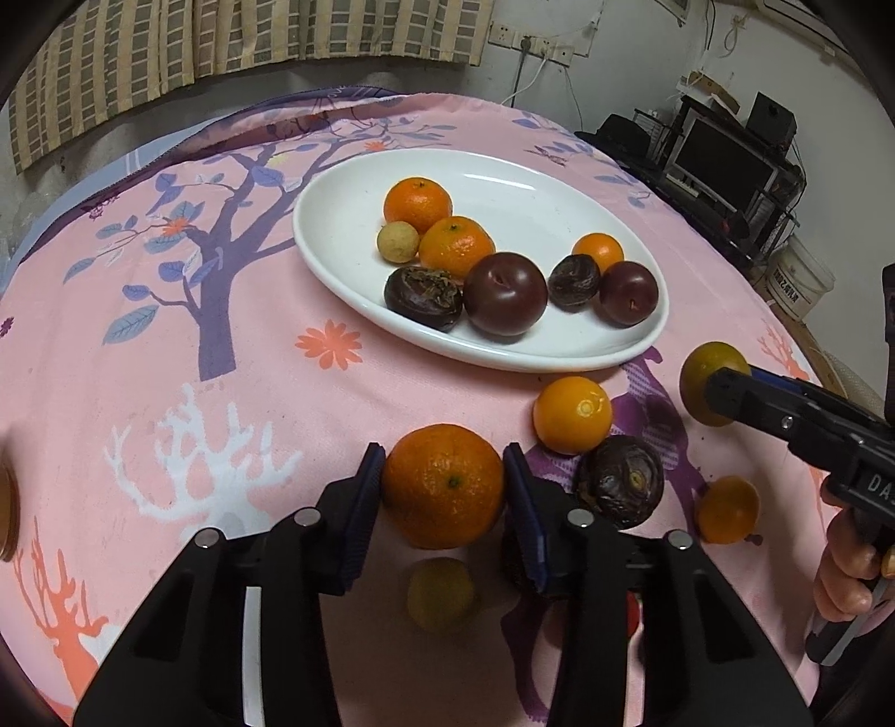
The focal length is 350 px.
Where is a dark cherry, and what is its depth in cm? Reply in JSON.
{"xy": [504, 291], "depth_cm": 14.9}
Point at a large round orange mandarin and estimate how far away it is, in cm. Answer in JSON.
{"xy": [442, 475], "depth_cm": 10.1}
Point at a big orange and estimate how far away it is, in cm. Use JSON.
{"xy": [455, 243], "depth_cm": 17.5}
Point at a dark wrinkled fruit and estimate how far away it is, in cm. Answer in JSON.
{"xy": [620, 478], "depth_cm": 12.4}
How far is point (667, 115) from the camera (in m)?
0.941
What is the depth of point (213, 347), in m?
0.150
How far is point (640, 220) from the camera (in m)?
0.327
